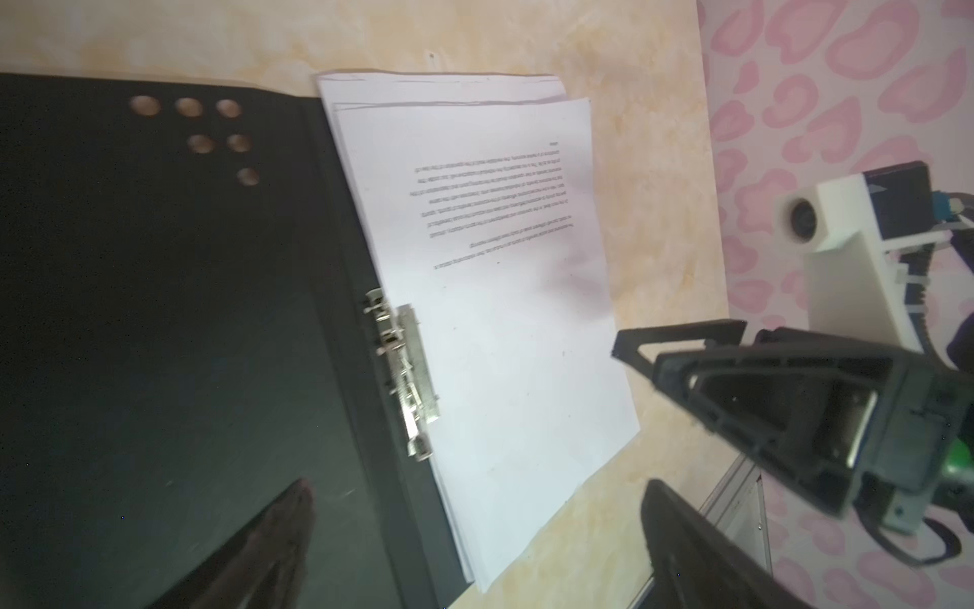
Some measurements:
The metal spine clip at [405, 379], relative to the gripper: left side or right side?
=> Easy: left.
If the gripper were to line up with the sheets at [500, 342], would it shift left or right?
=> I'd say right.
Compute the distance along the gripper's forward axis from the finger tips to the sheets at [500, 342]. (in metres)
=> 0.153 metres forward.
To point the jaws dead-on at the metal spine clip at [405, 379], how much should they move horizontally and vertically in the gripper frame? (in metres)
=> It's 0.041 metres left and 0.045 metres down.
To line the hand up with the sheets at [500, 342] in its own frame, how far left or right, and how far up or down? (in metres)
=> It's 0.022 metres right and 0.050 metres down in the gripper's frame.
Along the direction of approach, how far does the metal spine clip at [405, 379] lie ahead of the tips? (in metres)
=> About 0.107 metres along the axis.
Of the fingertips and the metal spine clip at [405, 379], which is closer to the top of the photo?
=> The metal spine clip at [405, 379] is nearer the top of the photo than the fingertips.
